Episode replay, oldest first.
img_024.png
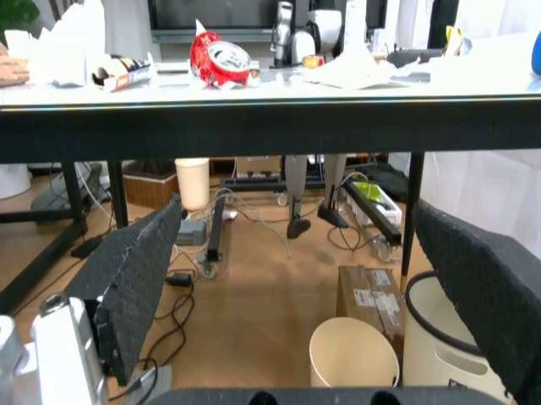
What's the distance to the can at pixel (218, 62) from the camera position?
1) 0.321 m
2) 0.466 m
1

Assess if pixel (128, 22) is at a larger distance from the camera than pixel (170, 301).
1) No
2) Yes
2

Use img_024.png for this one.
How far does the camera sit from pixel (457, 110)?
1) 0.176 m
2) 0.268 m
2

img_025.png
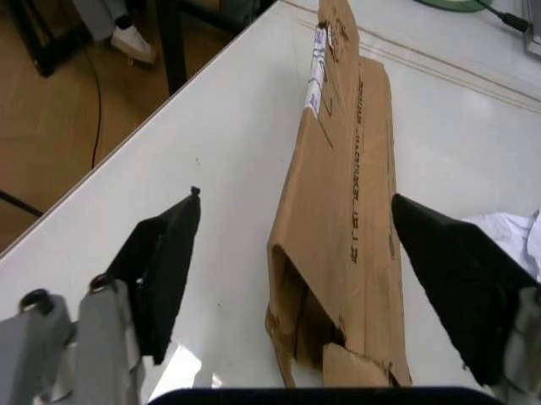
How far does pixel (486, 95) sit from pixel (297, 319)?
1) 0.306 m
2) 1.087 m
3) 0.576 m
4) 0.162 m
1

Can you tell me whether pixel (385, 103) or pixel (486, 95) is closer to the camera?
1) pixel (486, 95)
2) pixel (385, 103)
2

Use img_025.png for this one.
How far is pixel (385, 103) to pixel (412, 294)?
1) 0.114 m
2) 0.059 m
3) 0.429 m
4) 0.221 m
1

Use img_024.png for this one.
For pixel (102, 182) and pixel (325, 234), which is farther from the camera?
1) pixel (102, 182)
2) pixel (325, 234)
1

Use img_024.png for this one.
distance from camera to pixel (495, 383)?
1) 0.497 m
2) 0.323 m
1

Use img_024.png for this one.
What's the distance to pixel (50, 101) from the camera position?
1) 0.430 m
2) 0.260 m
2

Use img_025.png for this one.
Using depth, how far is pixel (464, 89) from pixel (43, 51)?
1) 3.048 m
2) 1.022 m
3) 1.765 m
3

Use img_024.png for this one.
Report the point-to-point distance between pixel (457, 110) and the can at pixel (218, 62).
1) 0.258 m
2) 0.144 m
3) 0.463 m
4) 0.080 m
1

